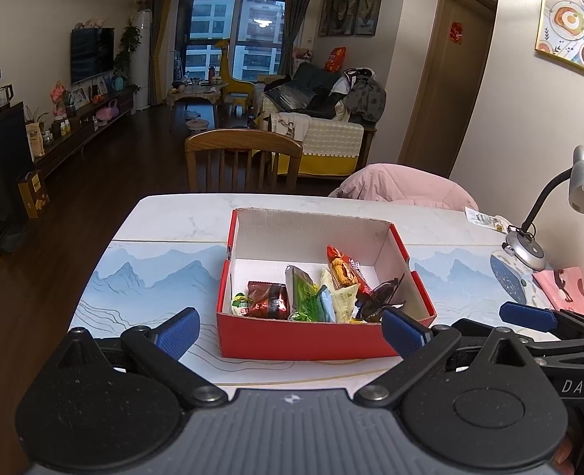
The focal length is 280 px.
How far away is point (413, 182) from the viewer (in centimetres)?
91.3

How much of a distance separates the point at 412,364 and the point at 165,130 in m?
3.715

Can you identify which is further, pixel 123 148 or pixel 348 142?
pixel 123 148

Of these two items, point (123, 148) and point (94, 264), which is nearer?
point (94, 264)

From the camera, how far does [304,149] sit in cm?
205.1

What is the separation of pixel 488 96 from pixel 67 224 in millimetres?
2624

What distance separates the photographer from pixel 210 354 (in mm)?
360

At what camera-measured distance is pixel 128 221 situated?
1.825ft

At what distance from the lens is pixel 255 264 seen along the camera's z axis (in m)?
0.512

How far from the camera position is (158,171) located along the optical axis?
227.2 cm

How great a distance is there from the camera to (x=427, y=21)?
5.021 feet

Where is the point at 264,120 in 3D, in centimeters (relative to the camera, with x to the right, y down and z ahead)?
(-24.4, -105.3, 238.8)

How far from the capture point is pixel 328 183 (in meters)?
2.314

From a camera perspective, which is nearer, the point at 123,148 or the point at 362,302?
the point at 362,302

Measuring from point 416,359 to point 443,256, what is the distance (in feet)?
2.074

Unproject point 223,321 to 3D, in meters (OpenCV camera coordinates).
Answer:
(-0.076, 0.094, 0.301)

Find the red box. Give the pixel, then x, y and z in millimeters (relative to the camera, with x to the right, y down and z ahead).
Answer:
(302, 344), at (13, 132, 333)

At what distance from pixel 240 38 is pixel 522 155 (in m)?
4.641
